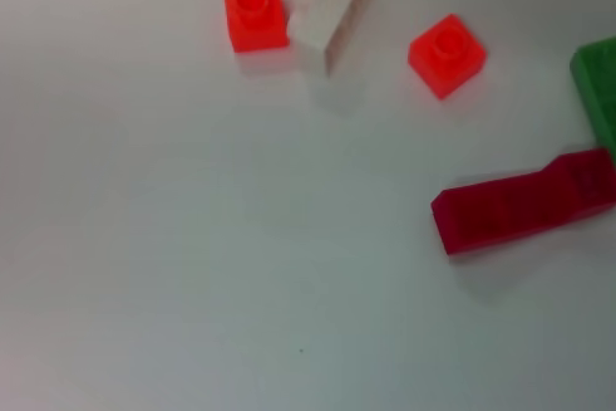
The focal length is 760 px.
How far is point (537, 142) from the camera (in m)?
0.21
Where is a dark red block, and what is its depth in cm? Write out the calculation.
Position in the image: (486, 214)
Endpoints: (521, 177), (537, 231)
Size in pixels = sqrt((537 - 521)^2 + (231 - 177)^2) = 56 px
Real size: about 1.5 cm
Depth = focal length * real size / size in pixels = 760 * 1.5 / 56 = 20.4 cm
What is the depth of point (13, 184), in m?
0.20
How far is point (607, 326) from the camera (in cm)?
19.9
